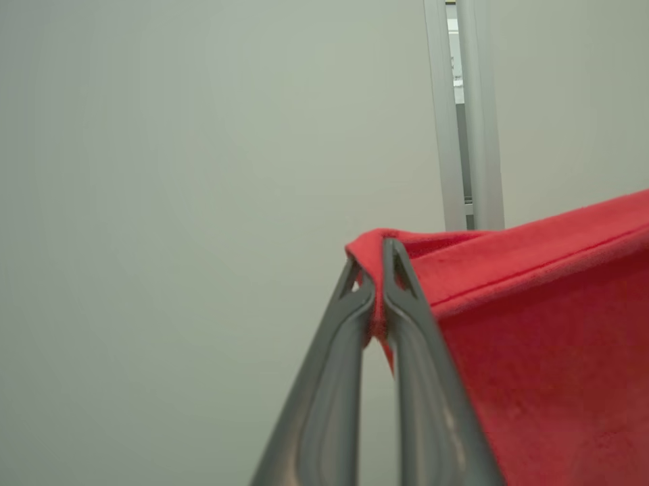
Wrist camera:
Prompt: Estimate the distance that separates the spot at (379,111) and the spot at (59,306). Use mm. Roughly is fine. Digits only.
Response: 469

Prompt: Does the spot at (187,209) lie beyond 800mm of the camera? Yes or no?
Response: no

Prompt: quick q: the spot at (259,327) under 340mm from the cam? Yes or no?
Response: no

